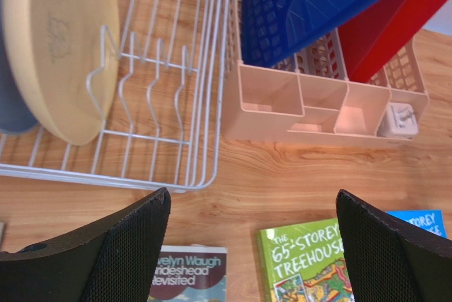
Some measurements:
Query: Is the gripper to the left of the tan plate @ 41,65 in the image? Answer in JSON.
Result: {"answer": false}
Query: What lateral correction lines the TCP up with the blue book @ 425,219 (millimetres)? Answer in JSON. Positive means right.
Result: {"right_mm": 278}
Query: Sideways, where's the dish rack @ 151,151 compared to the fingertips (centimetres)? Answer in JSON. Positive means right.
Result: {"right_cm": -13.1}
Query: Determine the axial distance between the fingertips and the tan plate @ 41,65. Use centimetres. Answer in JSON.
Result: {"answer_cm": 10.3}
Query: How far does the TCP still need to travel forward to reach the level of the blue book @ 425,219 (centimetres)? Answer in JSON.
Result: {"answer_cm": 14.0}
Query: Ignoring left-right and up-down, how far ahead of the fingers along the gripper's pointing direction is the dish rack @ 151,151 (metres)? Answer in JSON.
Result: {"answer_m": 0.159}
